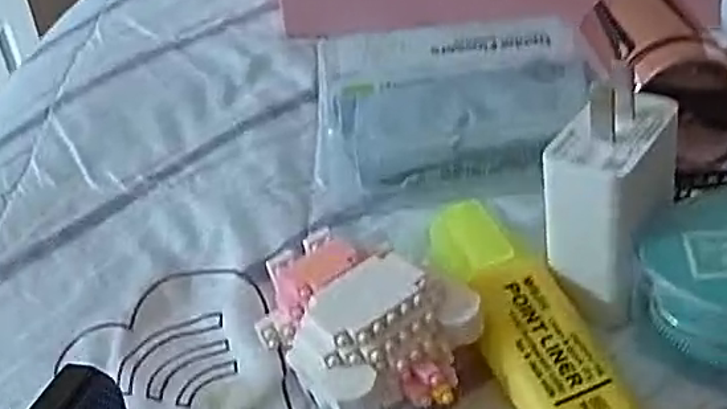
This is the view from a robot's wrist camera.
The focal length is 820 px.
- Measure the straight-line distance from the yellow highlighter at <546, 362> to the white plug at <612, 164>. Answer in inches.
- The straight-line distance between the yellow highlighter at <546, 362> and the white plug at <612, 164> is 1.9in.
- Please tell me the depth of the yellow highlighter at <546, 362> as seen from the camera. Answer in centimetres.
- Relative to the camera, the yellow highlighter at <546, 362> sits at a depth of 18.5cm.
